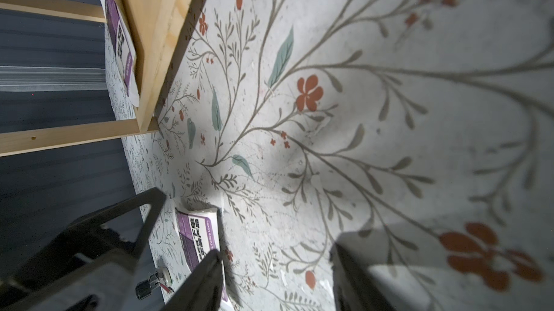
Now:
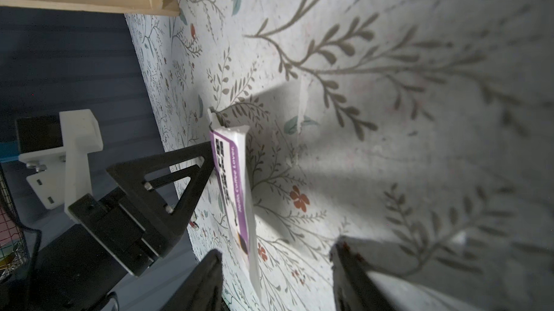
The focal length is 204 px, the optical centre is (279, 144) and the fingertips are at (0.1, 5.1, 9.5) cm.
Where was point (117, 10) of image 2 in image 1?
[116, 137]
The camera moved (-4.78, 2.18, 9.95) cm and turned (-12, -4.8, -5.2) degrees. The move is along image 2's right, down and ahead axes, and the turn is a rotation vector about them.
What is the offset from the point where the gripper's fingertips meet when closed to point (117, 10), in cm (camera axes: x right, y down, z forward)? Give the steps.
Match in image 1: (116, 137)
Lens distortion: small, but non-square pixels can throw off triangulation
Depth ≈ 17.2 cm
Right of the camera ≈ -13.7 cm
Down from the camera ≈ -10.5 cm
From the fingertips = (right, down, depth) − fingertips = (-13.7, -10.5, 17.2) − (0.1, 5.1, 9.5) = (-13.8, -15.6, 7.7) cm
Would closing now pinch that exact spot? no
